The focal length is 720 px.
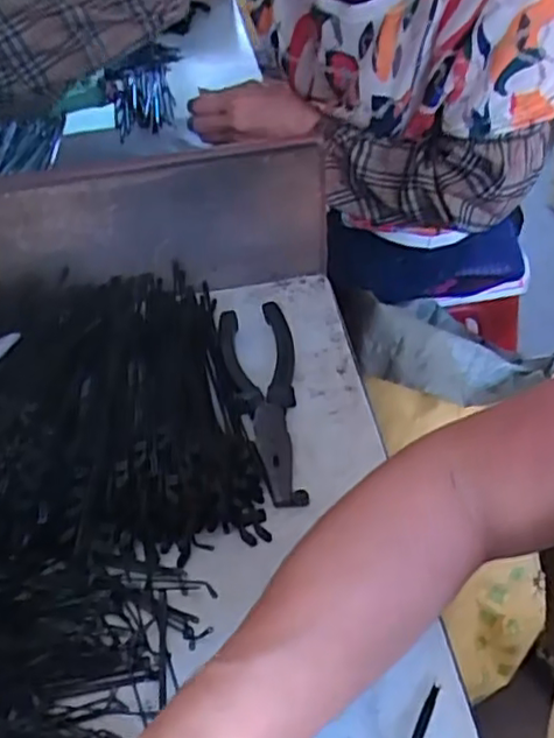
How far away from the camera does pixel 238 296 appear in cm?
59.4

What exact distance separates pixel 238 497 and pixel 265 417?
7.0 centimetres

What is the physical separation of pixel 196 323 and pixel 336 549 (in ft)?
0.974

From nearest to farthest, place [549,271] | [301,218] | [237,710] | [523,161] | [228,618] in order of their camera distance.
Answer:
[237,710] < [228,618] < [301,218] < [523,161] < [549,271]

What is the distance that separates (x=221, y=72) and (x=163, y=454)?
81.4cm

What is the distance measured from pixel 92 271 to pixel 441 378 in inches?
15.71

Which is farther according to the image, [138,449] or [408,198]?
[408,198]

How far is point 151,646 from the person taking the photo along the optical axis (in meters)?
0.364

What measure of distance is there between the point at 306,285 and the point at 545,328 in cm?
128.9

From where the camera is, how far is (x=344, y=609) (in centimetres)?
28.8

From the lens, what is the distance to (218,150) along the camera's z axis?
538 mm

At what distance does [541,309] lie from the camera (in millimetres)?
1706

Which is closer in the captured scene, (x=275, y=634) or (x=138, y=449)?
(x=275, y=634)

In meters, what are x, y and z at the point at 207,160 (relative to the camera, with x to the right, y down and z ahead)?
(-0.052, -0.155, 0.539)

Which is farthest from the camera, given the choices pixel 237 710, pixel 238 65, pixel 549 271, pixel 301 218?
pixel 549 271

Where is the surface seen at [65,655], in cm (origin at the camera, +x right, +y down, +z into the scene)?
(-10.7, 14.5, 36.0)

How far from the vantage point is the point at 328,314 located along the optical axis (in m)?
0.559

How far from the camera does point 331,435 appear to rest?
46.3cm

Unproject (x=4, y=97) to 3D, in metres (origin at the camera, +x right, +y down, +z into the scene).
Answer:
(-0.244, -0.243, 0.647)

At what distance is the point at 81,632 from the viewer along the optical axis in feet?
1.211

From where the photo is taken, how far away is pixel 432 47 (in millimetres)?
625

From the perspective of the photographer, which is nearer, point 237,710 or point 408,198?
point 237,710

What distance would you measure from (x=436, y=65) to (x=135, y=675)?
1.782 feet
